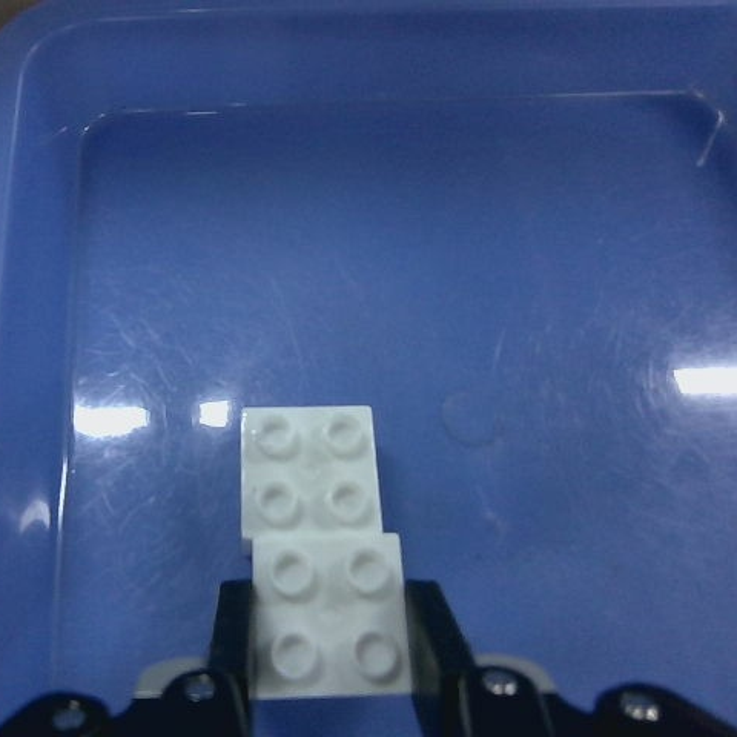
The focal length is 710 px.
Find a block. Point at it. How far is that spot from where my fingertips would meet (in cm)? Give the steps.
Where the fingertips would meet: at (329, 625), depth: about 16.0 cm
Block: at (329, 610), depth: about 15.1 cm
Forward = object depth - fingertip depth = 15.1 - 16.0 = -0.9 cm
Right of the fingertips: about -0.1 cm
Down from the fingertips: about -0.7 cm
Total distance = sqrt(forward^2 + right^2 + down^2) = sqrt((-0.9)^2 + (-0.1)^2 + (-0.7)^2) = 1.1 cm
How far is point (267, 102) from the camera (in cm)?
24.2
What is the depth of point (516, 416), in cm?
19.6
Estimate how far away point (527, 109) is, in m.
0.244
